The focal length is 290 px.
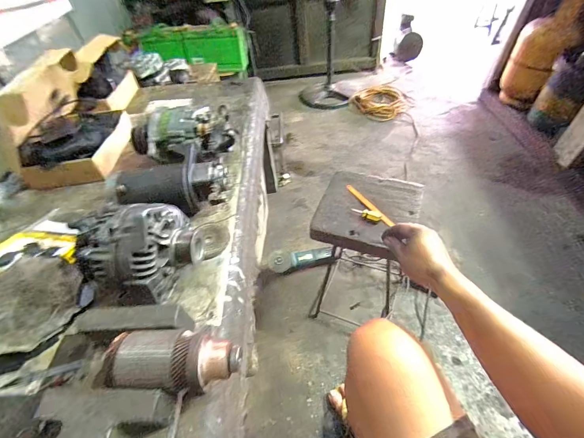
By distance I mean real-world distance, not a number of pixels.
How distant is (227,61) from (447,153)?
52.23 inches

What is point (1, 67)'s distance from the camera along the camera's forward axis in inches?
34.65

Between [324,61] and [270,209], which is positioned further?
[324,61]

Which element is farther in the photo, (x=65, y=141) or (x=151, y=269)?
(x=65, y=141)

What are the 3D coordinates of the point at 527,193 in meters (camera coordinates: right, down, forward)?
(1.368, -0.148, 1.684)

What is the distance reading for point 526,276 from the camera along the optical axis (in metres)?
1.035

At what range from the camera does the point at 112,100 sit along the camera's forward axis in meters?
1.009

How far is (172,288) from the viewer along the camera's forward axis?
540 millimetres

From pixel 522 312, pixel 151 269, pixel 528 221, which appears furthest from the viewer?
pixel 528 221

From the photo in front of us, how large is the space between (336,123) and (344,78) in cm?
47.3

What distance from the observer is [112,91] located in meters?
1.004

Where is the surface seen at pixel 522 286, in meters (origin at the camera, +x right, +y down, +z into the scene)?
(0.827, 0.243, 1.039)

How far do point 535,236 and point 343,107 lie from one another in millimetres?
1394

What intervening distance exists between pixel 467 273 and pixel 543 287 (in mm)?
239

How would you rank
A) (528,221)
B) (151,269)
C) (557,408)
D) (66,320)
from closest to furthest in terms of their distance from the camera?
(557,408)
(151,269)
(66,320)
(528,221)

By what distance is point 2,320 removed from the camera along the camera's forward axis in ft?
1.505

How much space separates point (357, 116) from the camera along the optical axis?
2.018 meters

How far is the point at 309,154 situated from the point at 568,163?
1.288 m

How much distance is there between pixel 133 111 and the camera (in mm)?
1142

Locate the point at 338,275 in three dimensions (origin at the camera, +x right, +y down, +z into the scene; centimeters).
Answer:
(18.8, 22.8, 117.4)

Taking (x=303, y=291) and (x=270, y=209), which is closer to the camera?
(x=303, y=291)

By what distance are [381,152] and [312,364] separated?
125.6 centimetres

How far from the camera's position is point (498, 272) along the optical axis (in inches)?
43.22
